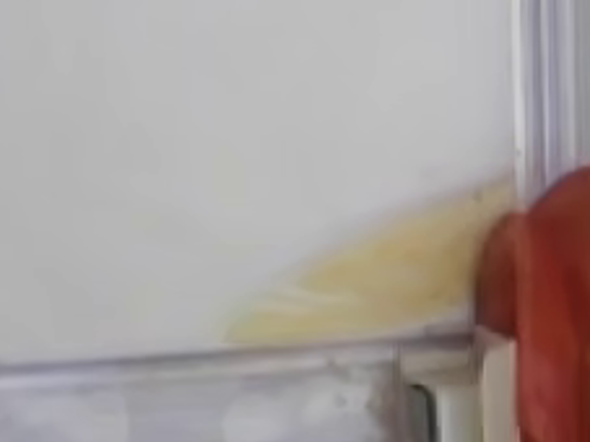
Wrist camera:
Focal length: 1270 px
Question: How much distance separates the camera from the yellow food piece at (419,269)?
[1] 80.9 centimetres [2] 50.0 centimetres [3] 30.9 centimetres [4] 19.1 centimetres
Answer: 3

